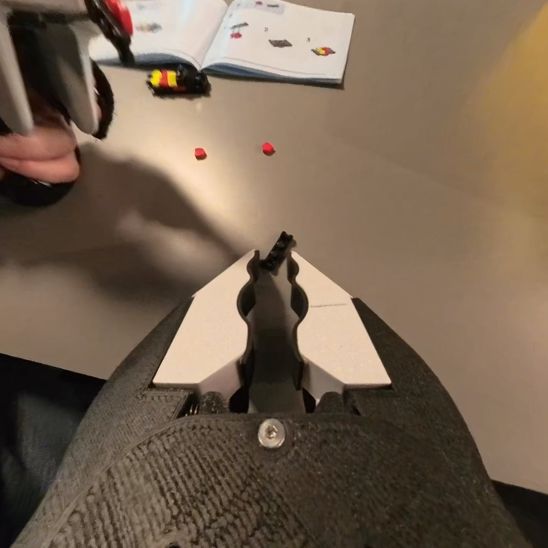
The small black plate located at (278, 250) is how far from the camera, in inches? ~6.1 inches
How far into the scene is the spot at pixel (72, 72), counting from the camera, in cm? ~11.6 centimetres
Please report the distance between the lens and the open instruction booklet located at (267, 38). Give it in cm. ~22.0 centimetres
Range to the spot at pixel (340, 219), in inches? ~6.5 inches
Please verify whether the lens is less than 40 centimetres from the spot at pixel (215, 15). Yes
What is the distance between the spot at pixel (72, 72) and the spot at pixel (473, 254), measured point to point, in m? ~0.251 metres
